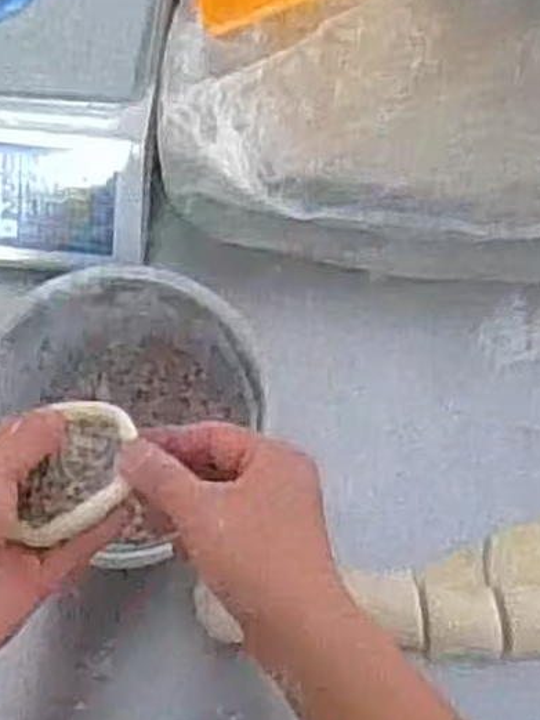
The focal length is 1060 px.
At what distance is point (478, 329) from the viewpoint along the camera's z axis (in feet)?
2.690

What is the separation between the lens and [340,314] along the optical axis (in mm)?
808

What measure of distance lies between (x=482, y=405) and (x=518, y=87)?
23.1 centimetres

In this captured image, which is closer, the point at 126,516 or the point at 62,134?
the point at 126,516

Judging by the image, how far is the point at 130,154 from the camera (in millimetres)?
772

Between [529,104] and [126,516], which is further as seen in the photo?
[529,104]

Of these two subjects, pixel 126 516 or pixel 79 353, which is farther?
pixel 79 353

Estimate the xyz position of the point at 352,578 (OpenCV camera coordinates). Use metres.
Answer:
(0.056, 0.150, 0.725)

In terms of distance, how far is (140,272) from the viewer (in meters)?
0.729

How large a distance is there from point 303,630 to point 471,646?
0.935 feet

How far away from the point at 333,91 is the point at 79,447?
0.362m

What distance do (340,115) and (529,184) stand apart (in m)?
0.139

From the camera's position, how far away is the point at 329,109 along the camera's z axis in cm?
76.7

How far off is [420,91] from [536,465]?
0.934ft

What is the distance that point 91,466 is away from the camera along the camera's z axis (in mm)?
534

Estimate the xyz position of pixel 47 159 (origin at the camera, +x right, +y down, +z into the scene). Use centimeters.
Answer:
(-16.4, -14.7, 77.4)

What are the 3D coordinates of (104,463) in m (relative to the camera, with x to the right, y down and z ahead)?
(-0.085, 0.053, 0.537)

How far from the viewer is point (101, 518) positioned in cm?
53.9

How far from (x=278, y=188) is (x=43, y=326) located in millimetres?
192

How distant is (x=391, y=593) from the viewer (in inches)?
28.37

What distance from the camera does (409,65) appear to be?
2.659 ft
